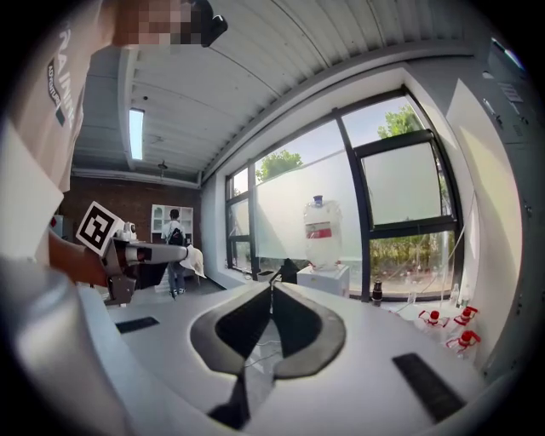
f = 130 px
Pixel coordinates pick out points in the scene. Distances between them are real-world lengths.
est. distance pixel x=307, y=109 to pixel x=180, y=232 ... 9.1 ft
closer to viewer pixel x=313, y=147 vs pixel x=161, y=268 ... Pixel x=161, y=268
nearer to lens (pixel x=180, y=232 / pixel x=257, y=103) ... Pixel x=257, y=103
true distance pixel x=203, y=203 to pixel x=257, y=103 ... 8.9 ft
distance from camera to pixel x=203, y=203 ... 10.6 ft
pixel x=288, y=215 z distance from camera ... 5.9 ft
